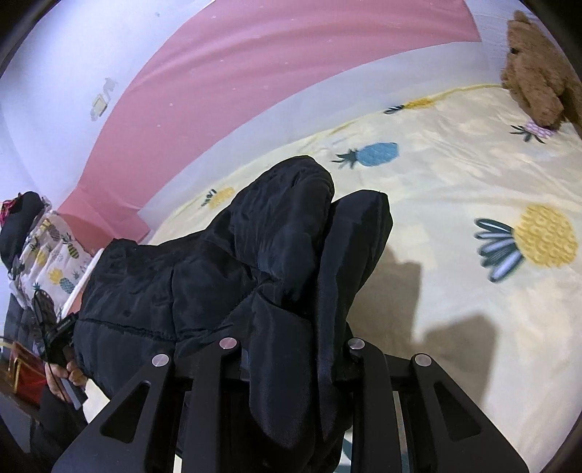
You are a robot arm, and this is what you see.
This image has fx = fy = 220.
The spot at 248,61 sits 50.7 cm from the camera.
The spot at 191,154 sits 75.6 cm from the camera.
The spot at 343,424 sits 6.0 cm from the camera.
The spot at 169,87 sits 55.9 cm from the camera.
